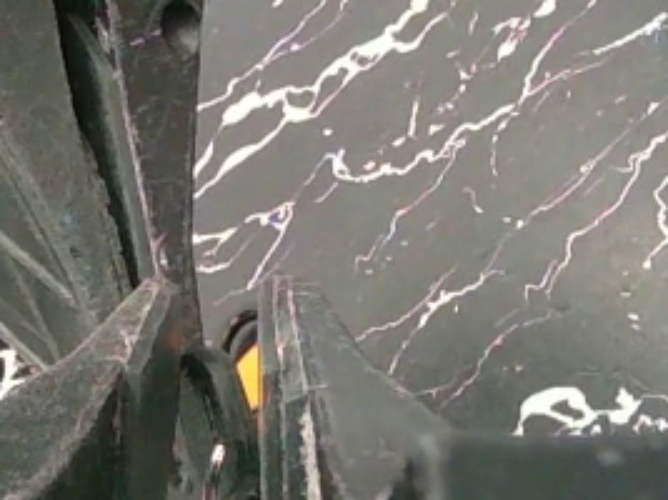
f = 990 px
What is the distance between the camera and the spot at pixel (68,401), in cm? About 9 cm
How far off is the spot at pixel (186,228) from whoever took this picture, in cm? About 17 cm
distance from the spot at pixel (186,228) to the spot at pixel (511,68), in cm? About 24 cm
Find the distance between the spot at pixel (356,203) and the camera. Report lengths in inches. About 15 in
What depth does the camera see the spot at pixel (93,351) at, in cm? About 11 cm
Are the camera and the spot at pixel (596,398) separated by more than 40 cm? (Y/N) N
